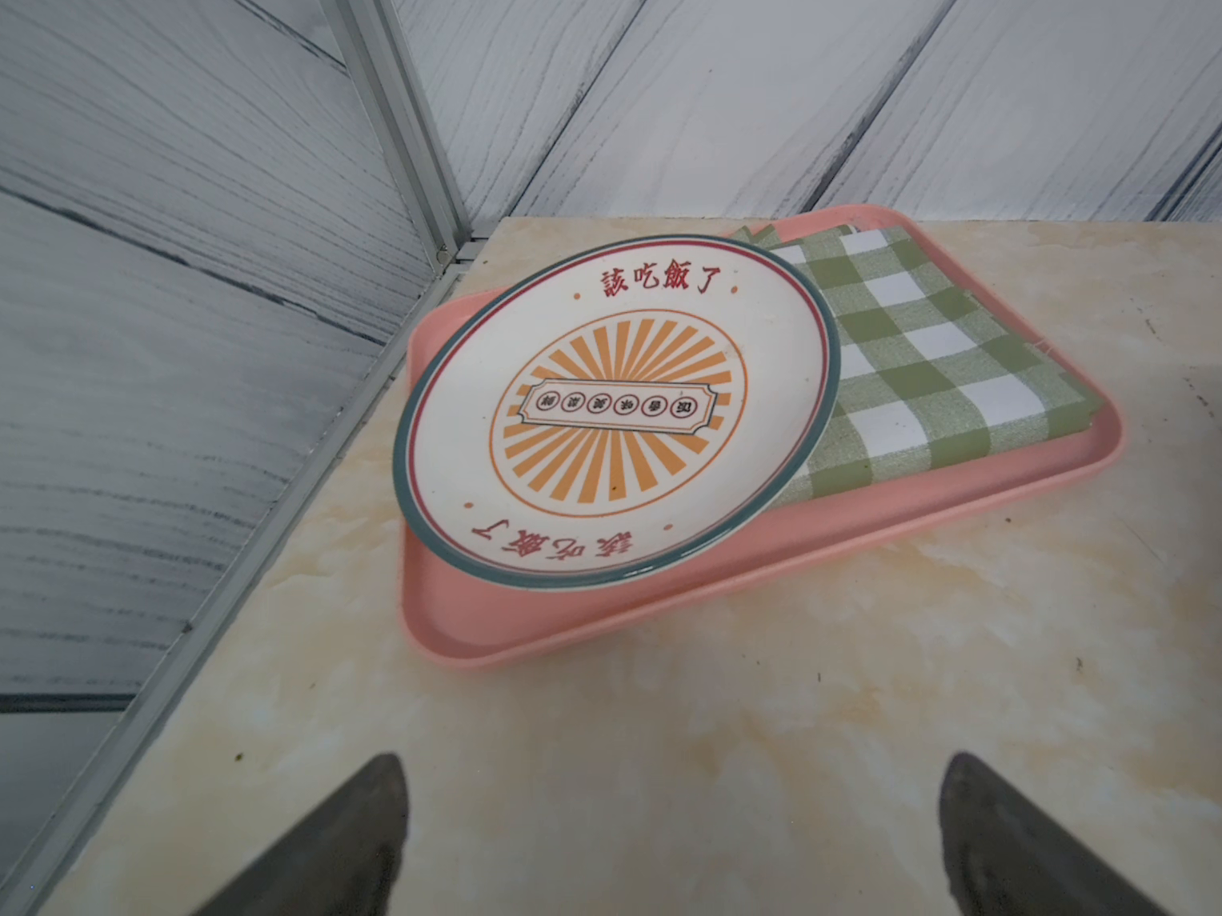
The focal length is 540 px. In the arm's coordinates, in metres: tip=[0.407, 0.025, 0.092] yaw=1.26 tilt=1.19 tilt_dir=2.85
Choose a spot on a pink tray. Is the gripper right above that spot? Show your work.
Pink tray: pixel (474, 624)
Where the gripper would land: (673, 844)
Gap right in the image ≈ -0.071 m
Gap up in the image ≈ 0.064 m
Image right, in the arm's axes = (cos(yaw), sin(yaw)) = (cos(1.26), sin(1.26)) = (0.306, 0.952)
Image up, in the arm's axes = (-sin(yaw), cos(yaw)) = (-0.952, 0.306)
Move = gap right × image right + gap up × image up = -0.071 × (0.306, 0.952) + 0.064 × (-0.952, 0.306) = (-0.083, -0.048) m
Goal = tip + move = (0.407, 0.025) + (-0.083, -0.048) = (0.324, -0.023) m
Distance to move = √((-0.083)² + (-0.048)²) = 0.096 m
Lined up (within 0.02 m)? 0.096 ≥ 0.02, so no
